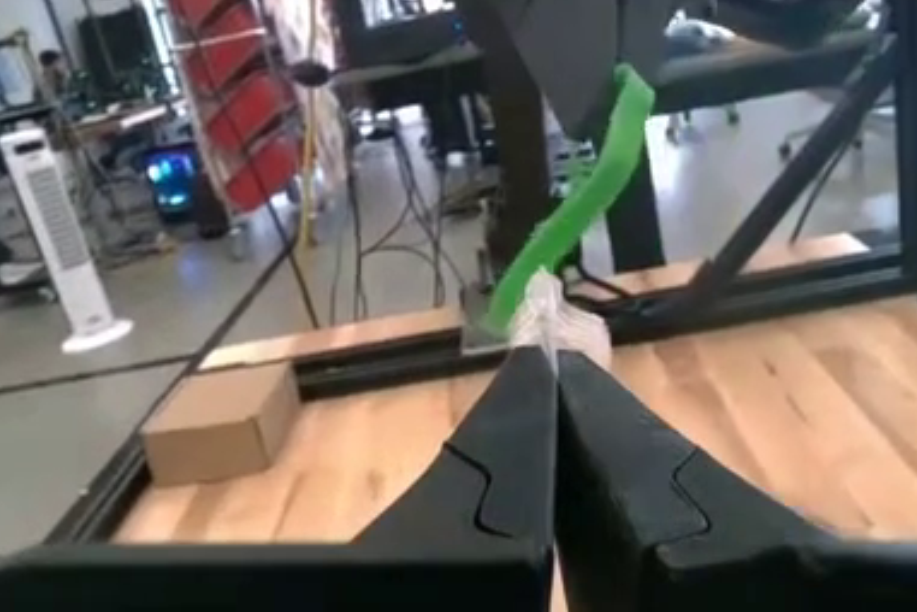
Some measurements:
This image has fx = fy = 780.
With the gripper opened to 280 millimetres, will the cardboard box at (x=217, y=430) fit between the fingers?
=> yes
